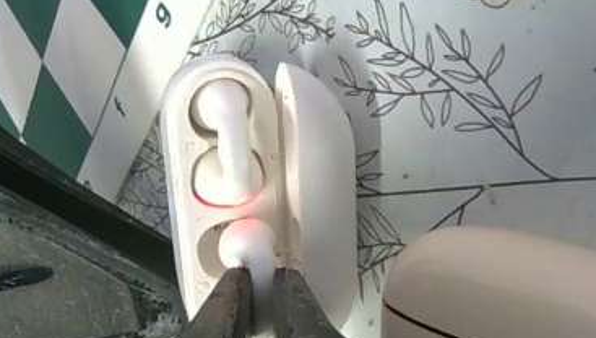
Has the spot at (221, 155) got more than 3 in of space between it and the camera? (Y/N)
Y.
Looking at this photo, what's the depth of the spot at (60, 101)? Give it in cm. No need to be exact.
I'd estimate 24 cm.
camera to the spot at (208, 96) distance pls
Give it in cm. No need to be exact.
About 14 cm from the camera.
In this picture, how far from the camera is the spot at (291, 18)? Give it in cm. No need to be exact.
Estimated at 16 cm.
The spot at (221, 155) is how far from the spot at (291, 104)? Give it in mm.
~18 mm
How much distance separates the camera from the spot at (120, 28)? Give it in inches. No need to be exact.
About 8 in.
